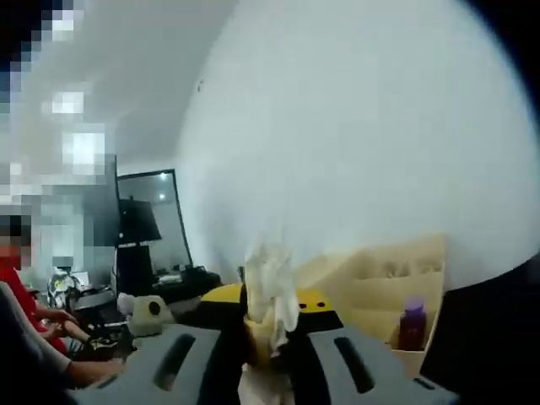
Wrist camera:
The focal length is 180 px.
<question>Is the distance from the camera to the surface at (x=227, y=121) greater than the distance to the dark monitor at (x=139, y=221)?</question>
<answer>no</answer>
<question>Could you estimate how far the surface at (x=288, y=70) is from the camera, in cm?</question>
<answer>48.9 cm</answer>
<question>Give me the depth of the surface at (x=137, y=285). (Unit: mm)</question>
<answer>831 mm</answer>
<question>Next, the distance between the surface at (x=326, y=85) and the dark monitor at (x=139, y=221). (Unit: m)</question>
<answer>1.374 m</answer>
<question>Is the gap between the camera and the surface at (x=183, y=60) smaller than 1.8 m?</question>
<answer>yes</answer>
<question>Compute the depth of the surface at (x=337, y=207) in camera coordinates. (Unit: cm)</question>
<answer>44.6 cm</answer>
